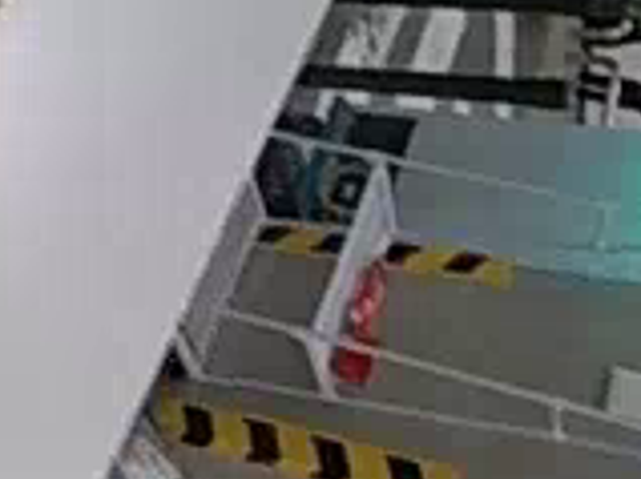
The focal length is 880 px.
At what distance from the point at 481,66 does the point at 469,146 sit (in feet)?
12.61

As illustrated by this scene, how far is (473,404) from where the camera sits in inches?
86.35

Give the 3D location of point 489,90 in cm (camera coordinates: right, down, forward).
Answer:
(40.3, -35.4, 218.8)

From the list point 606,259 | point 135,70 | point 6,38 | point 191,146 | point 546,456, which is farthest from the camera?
point 606,259

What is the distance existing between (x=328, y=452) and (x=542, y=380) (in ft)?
1.86

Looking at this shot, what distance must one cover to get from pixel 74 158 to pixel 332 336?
1.52 metres

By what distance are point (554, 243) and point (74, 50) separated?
215.8cm

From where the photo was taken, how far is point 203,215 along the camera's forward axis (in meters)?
0.59

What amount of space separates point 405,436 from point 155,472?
62.7 centimetres

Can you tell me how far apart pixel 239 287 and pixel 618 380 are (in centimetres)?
105.1

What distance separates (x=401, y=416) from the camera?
2205 millimetres

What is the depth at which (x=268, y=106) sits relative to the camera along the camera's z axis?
65.8 cm

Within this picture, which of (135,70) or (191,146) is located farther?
(191,146)

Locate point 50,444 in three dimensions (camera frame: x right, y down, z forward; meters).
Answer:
(-0.144, 0.110, 0.450)

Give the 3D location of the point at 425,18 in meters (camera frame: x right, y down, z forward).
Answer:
(0.514, -1.099, 4.553)

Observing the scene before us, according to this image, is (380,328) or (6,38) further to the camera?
(380,328)

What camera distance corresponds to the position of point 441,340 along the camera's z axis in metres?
2.34

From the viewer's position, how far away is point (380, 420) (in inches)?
87.14

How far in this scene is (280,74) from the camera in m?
0.67

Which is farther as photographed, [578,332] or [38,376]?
[578,332]

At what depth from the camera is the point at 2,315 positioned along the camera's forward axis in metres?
0.40

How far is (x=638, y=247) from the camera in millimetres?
2374

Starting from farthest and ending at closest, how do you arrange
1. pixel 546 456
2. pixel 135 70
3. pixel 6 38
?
1. pixel 546 456
2. pixel 135 70
3. pixel 6 38
